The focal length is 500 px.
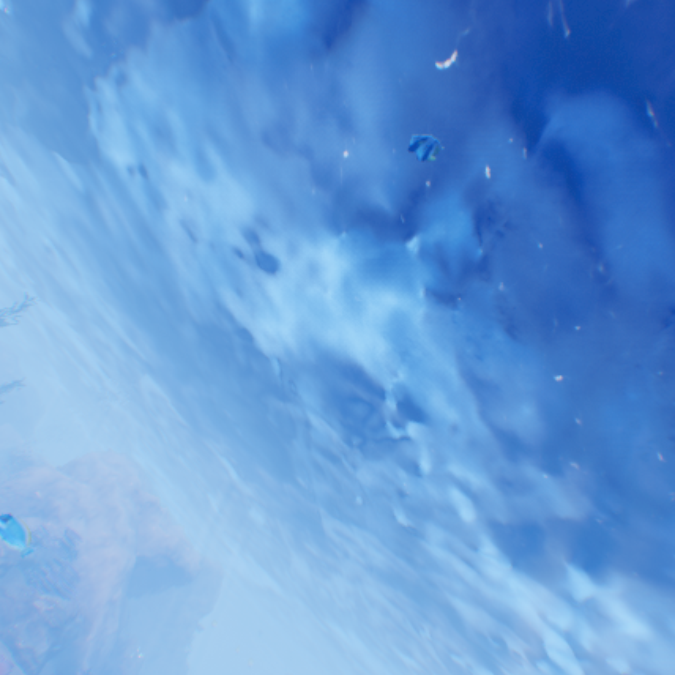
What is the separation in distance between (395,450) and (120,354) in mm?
20655

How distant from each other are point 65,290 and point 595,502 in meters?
29.1

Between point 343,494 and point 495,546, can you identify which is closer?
point 495,546

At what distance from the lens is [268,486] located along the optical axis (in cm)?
2696

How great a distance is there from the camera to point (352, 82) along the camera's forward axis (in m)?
8.66

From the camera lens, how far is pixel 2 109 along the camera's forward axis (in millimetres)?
19446

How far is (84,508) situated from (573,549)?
22221 millimetres

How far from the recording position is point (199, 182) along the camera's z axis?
13.7 metres

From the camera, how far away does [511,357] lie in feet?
33.8

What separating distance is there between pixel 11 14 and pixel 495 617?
2525 centimetres

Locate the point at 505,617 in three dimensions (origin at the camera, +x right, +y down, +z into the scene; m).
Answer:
(5.82, 9.61, 18.08)

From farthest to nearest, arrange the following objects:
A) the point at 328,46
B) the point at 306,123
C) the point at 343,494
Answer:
the point at 343,494 → the point at 306,123 → the point at 328,46

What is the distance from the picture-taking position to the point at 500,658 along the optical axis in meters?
20.7

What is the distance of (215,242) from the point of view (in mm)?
15135

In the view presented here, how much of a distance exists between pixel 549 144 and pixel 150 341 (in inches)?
862

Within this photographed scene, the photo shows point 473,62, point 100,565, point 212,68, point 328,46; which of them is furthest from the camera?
point 100,565

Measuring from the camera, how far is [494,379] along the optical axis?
11043 mm

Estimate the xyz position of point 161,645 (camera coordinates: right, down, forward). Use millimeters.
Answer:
(-10780, 18803, 32501)

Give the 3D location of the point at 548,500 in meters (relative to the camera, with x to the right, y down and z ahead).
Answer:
(5.12, 3.92, 12.49)

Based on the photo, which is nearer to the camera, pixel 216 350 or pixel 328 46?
pixel 328 46

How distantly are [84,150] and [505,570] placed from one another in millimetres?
19420

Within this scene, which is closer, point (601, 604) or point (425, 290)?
point (425, 290)

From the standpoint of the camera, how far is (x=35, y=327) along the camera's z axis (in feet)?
141
